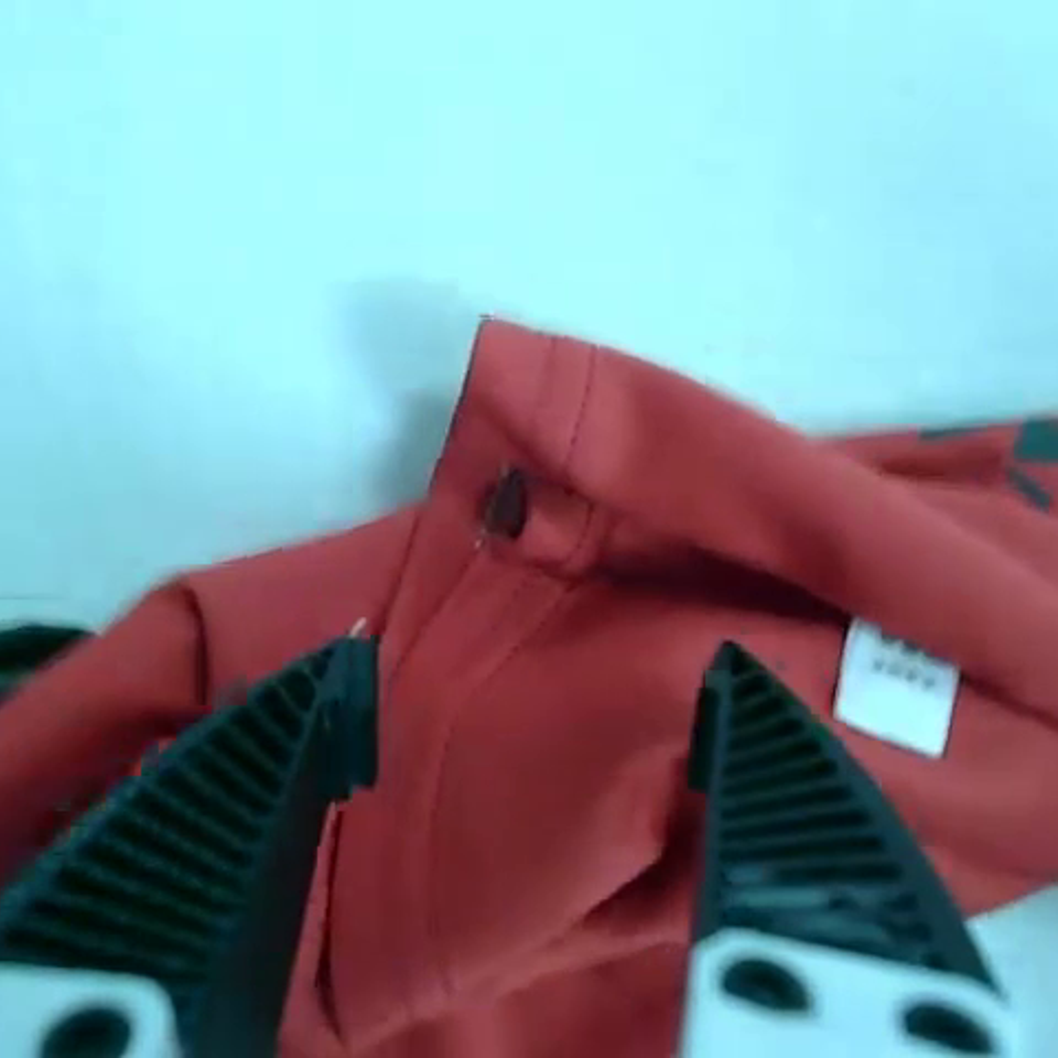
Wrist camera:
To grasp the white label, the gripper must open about 19 mm.
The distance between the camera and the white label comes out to 158 mm.
